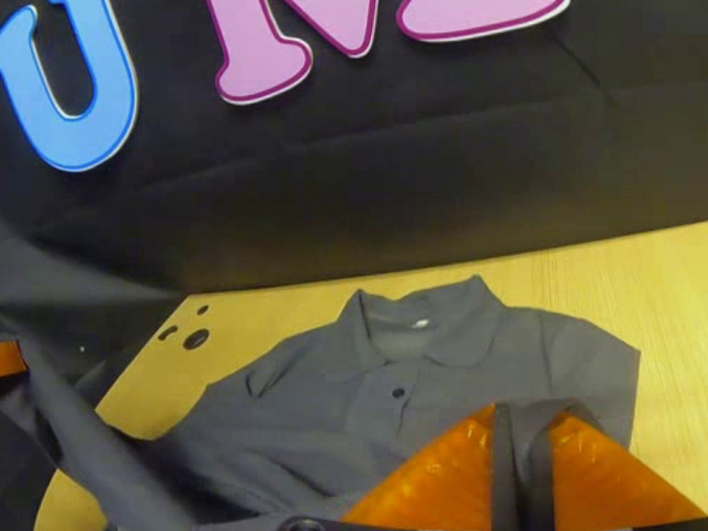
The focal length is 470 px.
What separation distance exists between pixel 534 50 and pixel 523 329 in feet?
0.994

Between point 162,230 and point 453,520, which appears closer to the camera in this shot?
point 453,520

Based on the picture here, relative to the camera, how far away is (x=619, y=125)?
362 millimetres

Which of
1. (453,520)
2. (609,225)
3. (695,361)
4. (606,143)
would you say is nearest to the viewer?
(453,520)

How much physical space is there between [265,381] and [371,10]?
0.454 metres

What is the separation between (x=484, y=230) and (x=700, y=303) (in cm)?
26.7

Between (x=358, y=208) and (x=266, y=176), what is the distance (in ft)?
0.385

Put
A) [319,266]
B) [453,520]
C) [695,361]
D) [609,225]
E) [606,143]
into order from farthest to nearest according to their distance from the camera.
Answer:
[319,266]
[609,225]
[606,143]
[695,361]
[453,520]

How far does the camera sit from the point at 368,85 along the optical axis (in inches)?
15.50

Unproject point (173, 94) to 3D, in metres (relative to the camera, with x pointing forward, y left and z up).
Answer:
(0.455, 0.220, 0.201)

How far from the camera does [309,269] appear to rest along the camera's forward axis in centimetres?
66.4

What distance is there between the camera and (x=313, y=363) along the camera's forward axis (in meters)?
0.531

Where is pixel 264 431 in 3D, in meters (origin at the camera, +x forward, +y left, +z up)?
(0.458, 0.109, -0.199)

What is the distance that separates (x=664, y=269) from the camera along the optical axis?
1.333ft

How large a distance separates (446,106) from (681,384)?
35.3 centimetres

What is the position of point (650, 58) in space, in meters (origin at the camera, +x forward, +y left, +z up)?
(0.298, -0.250, 0.209)

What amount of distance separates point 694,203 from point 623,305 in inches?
6.97

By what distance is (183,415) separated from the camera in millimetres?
548

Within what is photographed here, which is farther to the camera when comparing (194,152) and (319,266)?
(319,266)

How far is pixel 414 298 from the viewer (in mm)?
552

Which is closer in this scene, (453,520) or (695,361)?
(453,520)

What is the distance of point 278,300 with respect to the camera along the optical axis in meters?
0.706

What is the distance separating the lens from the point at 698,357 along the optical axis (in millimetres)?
299
